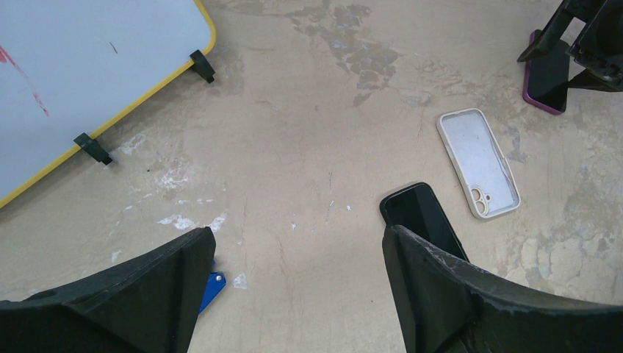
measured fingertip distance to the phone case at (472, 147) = 377 millimeters
